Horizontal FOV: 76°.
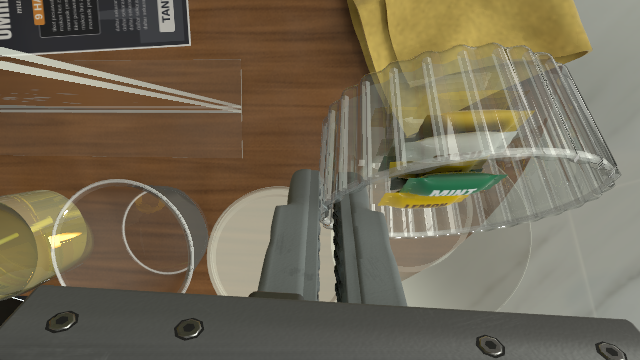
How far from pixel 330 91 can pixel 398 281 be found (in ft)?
0.747

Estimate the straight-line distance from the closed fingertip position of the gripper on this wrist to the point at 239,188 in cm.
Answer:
17.4

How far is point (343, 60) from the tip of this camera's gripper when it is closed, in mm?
172

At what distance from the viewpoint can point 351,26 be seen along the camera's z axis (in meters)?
0.304

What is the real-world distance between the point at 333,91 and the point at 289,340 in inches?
10.25

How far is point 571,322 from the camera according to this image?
76 mm

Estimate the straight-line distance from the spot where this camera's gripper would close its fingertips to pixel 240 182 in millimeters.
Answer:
173

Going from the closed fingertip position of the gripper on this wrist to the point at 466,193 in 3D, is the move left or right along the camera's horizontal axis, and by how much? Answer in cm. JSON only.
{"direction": "right", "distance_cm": 5.8}

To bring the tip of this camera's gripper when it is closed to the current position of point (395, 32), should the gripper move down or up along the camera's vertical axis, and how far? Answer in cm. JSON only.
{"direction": "up", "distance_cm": 10.8}

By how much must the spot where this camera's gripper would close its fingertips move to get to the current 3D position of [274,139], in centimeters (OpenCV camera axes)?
(-3.8, -3.6, 15.5)

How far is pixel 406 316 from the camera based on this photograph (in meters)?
0.074

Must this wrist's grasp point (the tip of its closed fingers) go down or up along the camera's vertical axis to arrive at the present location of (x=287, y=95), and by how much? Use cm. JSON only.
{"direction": "up", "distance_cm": 6.9}

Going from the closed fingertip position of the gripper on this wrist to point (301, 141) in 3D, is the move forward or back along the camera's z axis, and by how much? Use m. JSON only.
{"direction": "forward", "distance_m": 0.153}

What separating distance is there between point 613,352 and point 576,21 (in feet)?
0.845

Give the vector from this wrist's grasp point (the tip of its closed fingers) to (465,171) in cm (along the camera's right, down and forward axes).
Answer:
(5.8, -0.9, 0.9)

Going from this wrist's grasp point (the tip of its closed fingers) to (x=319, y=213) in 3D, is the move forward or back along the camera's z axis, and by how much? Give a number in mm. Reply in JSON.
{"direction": "back", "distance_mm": 31}

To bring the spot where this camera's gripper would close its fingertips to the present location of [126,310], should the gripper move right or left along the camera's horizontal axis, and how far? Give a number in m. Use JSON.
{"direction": "left", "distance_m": 0.036}

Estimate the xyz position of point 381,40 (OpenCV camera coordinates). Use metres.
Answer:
(0.043, -0.099, 0.292)

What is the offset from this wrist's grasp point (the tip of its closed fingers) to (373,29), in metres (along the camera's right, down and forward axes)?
(0.035, -0.110, 0.125)

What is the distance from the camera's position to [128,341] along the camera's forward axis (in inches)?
2.57
